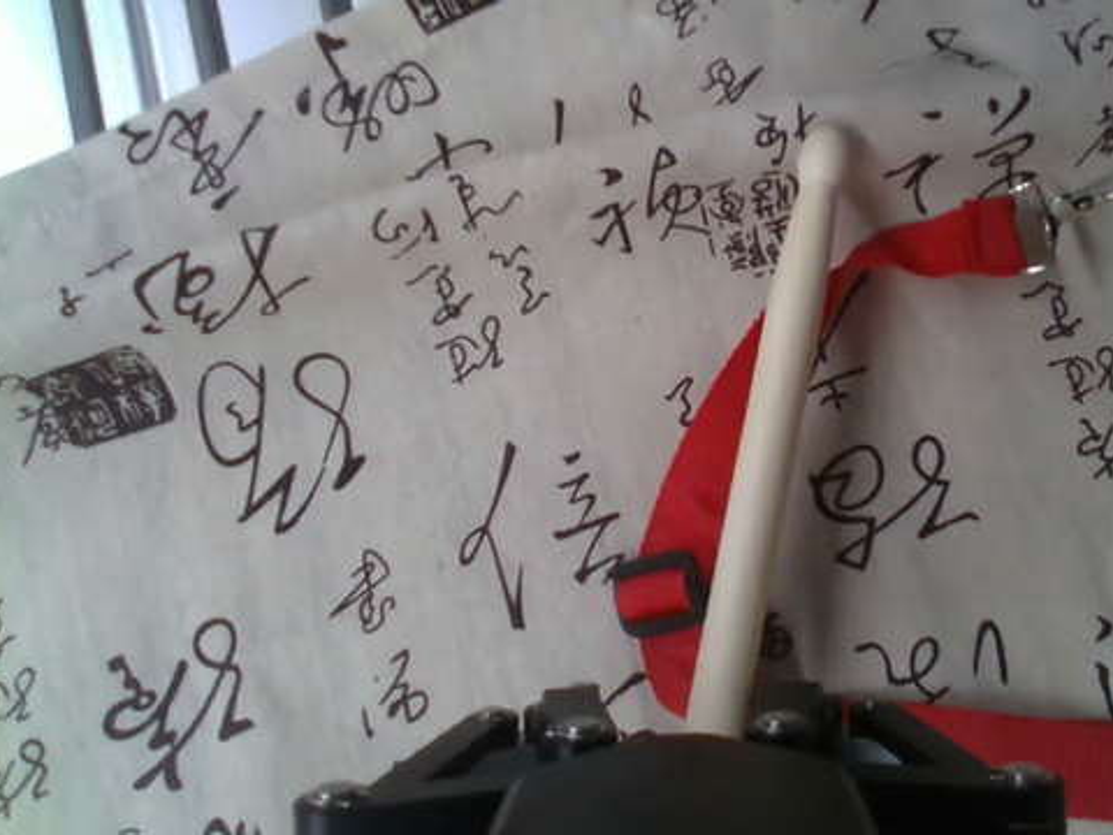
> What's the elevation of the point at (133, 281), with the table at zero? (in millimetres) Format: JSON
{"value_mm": 35}
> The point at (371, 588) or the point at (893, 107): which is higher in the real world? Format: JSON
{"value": "point at (893, 107)"}
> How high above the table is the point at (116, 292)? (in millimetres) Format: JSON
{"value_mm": 34}
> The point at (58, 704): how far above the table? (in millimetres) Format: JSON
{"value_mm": 0}
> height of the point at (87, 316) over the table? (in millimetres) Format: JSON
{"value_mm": 33}
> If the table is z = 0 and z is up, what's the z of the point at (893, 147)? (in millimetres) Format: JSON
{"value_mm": 19}
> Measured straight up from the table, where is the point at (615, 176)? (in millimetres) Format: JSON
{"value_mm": 26}
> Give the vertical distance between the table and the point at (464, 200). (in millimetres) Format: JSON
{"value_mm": 30}
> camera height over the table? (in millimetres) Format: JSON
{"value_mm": 287}
